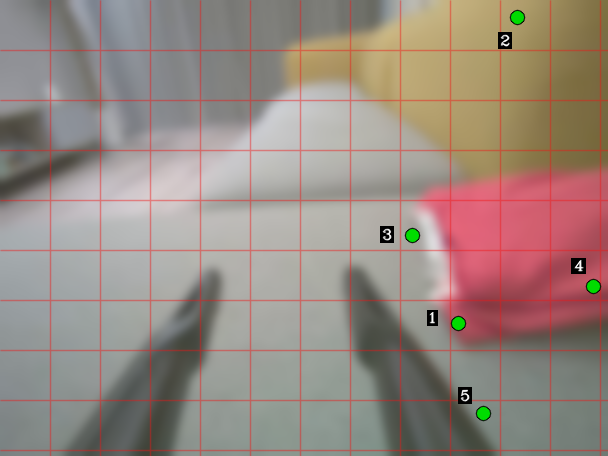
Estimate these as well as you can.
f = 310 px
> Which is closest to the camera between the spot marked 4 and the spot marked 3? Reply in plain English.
Closer: the spot marked 4
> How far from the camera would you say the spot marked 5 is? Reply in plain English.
The spot marked 5 sits about 16.0 centimetres away.
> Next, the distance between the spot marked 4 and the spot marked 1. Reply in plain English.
The distance is about 7.7 centimetres.
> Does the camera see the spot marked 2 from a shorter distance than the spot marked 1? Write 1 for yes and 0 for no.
0
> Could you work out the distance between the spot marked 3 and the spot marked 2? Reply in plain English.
My estimate is 45.3 centimetres.
